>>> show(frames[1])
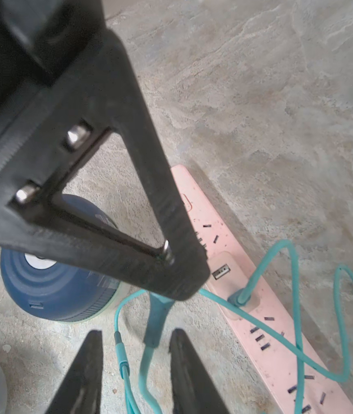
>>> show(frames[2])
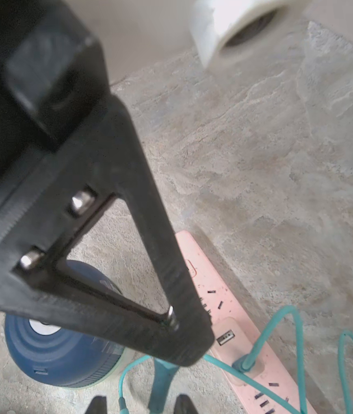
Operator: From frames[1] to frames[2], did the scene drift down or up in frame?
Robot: down
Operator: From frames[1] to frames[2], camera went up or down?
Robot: up
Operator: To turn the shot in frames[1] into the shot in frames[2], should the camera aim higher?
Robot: yes
